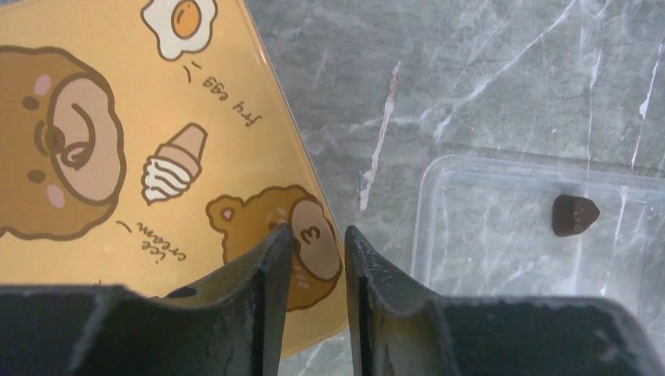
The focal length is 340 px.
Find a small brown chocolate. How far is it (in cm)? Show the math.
Pixel: (575, 211)
Opposite edges: (575, 197), (575, 234)
Size in the image = 234 − 197 = 37 px
Actual size ≈ 2.9 cm
Distance from the camera = focal length × actual size / size in the image = 340 × 2.9 / 37 = 26.6 cm
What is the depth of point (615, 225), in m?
0.283
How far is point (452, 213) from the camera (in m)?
0.249
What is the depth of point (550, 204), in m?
0.267
